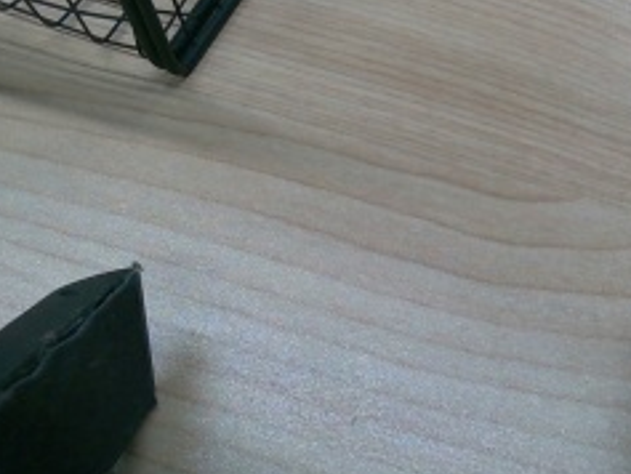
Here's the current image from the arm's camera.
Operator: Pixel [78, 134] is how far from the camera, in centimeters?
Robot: 12.7 cm
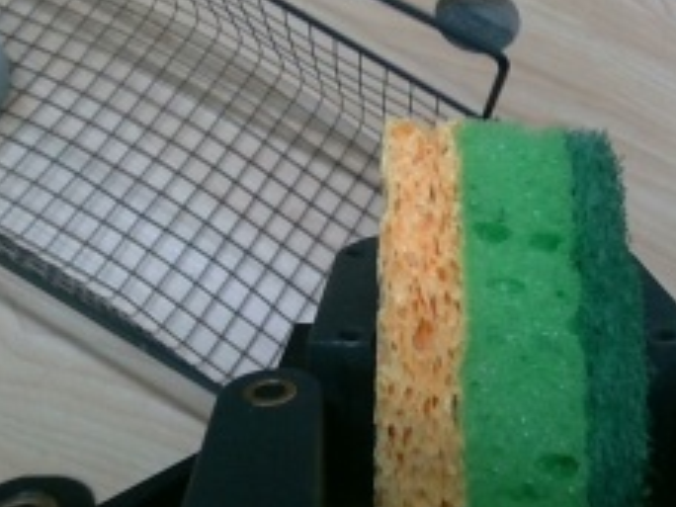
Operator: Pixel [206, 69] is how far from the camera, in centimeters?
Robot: 34.6 cm
